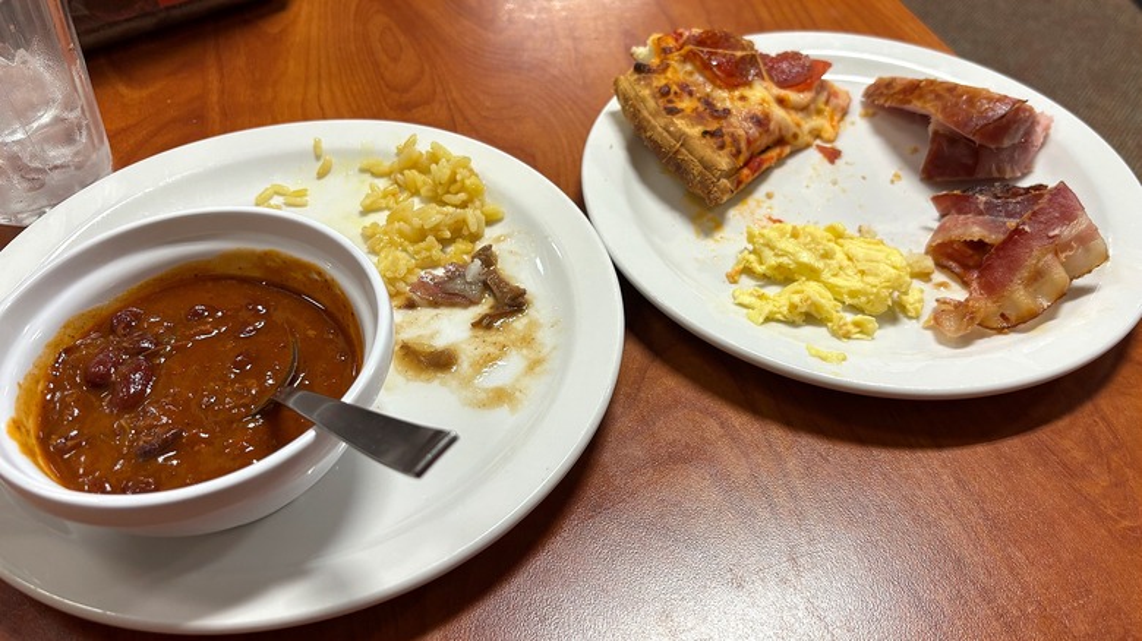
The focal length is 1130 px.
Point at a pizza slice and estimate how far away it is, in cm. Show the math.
Location: (726, 106)
Edge pixels: (615, 94), (844, 114)
Size in the image = sqrt((844 - 615)^2 + (114 - 94)^2) = 230 px
True size ≈ 10.4 cm
Depth = focal length * true size / size in the image = 1130 * 10.4 / 230 = 51.1 cm
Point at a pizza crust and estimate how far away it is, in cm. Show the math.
Location: (678, 145)
Edge pixels: (615, 85), (729, 196)
Size in the image = sqrt((729 - 615)^2 + (196 - 85)^2) = 159 px
True size ≈ 6.9 cm
Depth = focal length * true size / size in the image = 1130 * 6.9 / 159 = 49.0 cm
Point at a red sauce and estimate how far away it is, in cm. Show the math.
Location: (185, 373)
Edge pixels: (24, 444), (349, 303)
Size in the image = sqrt((349 - 24)^2 + (444 - 303)^2) = 354 px
True size ≈ 11.0 cm
Depth = focal length * true size / size in the image = 1130 * 11.0 / 354 = 35.1 cm
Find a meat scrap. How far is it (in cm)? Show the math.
Location: (967, 128)
Edge pixels: (866, 88), (1037, 154)
Size in the image = sqrt((1037 - 866)^2 + (154 - 88)^2) = 183 px
True size ≈ 8.2 cm
Depth = focal length * true size / size in the image = 1130 * 8.2 / 183 = 50.6 cm
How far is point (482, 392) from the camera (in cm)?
38.5
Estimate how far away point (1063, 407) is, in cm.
40.9
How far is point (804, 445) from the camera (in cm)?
39.4
